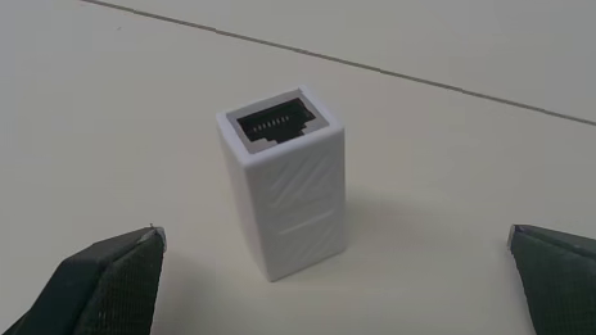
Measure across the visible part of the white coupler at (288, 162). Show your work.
Actual size ~ 3.5 cm
Opposite edges: (272, 96), (314, 263)
Size in the image = sqrt((314 - 272)**2 + (263 - 96)**2) = 172 px
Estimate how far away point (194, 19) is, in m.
0.188
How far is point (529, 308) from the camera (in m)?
0.088
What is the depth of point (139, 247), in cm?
8.4
